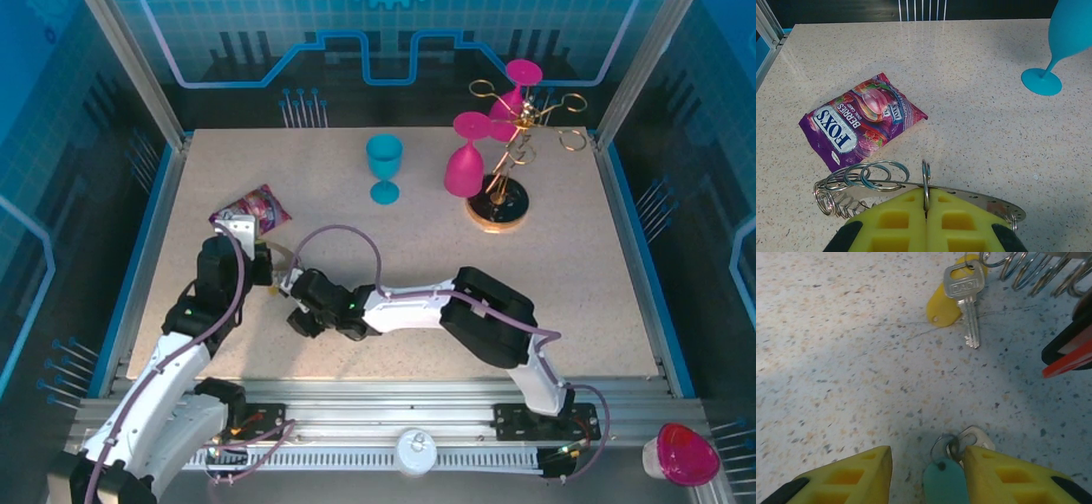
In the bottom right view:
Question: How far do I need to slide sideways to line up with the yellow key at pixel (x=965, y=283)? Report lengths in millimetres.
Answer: Looks like 21 millimetres right.

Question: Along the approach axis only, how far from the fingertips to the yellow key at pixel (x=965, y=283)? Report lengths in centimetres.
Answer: About 5.8 centimetres along the axis.

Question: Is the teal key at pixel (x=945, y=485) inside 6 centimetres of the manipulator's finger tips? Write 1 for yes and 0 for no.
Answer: 1

